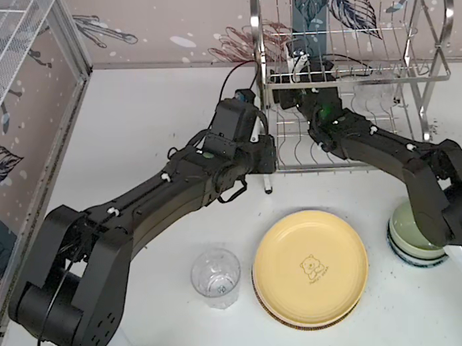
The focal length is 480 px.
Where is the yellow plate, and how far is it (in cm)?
(310, 268), 86.2 cm
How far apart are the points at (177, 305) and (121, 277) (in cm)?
41.7
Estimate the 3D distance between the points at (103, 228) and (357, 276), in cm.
50.0
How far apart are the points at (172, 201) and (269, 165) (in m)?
0.274
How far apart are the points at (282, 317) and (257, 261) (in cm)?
10.7
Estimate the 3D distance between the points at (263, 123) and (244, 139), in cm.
3.8
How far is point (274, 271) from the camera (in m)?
0.865
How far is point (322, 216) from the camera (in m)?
0.888
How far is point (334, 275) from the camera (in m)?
0.852
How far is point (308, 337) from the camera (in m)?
0.823
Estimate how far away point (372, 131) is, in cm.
78.9
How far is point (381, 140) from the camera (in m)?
0.769
